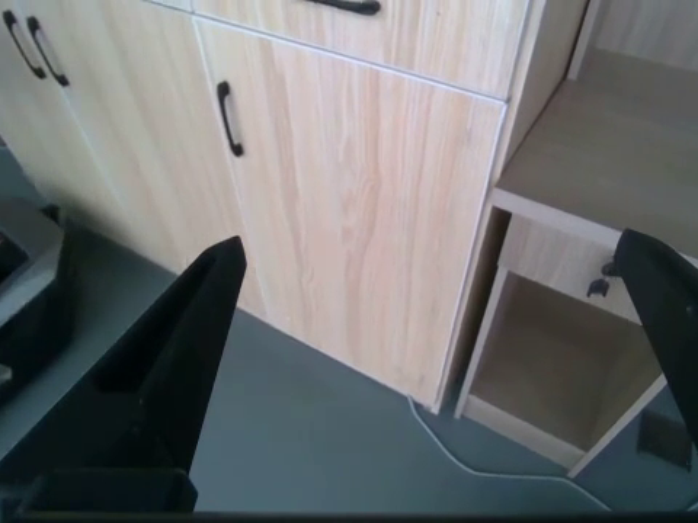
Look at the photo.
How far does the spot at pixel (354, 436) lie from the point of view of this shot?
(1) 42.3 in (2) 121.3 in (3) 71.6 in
1
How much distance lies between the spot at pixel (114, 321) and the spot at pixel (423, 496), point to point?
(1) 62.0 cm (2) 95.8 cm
2
